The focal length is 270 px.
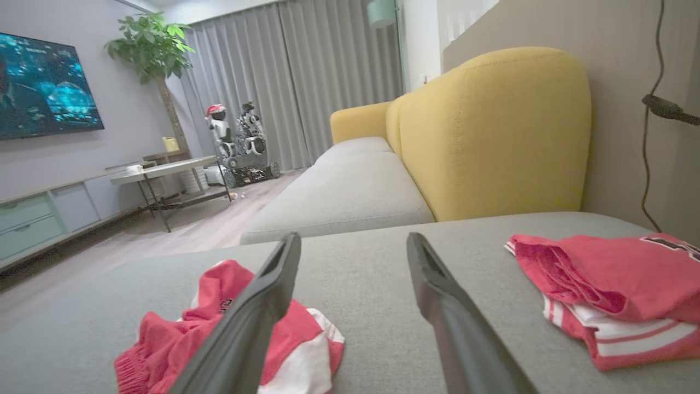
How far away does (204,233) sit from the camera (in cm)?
189.4

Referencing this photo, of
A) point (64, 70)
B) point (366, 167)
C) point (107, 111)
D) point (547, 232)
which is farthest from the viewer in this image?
point (107, 111)

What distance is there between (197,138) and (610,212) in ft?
14.719

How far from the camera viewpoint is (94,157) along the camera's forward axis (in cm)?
233.6

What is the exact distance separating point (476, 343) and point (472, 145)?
0.598 meters

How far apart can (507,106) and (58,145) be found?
3.060 m

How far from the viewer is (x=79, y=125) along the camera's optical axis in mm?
2177

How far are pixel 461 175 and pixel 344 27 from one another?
356.0 centimetres

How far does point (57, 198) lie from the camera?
1783 millimetres

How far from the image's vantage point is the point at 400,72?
11.335 ft

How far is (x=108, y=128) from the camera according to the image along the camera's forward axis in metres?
2.491

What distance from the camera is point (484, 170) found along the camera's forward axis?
594 mm

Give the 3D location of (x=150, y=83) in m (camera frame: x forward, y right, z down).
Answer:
(3.058, -2.343, -1.581)

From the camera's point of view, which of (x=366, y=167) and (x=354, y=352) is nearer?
(x=354, y=352)

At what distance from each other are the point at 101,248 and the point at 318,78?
9.785 feet

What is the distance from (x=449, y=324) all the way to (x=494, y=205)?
0.631m

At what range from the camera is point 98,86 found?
2.421 meters

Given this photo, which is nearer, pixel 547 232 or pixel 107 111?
pixel 547 232

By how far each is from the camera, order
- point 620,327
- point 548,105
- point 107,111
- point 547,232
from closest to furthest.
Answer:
point 620,327
point 547,232
point 548,105
point 107,111

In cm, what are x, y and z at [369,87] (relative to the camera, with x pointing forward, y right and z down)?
(354.3, 24.1, -173.6)

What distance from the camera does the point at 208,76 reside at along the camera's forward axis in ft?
11.869

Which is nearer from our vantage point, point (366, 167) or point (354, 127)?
point (366, 167)

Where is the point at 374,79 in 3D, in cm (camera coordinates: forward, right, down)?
(350.4, 31.0, -182.6)
